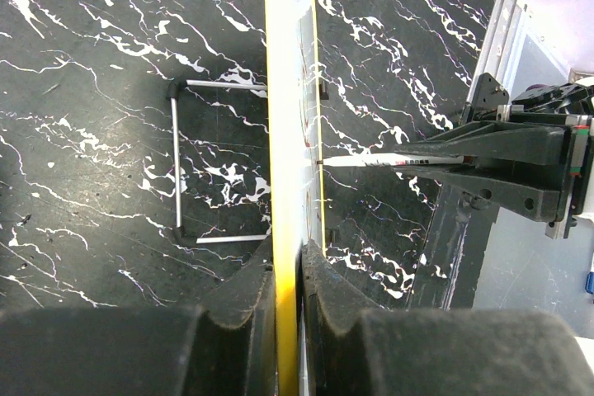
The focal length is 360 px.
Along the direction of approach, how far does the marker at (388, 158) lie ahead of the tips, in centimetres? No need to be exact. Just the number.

14

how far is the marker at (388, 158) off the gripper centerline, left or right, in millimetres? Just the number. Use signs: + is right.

79

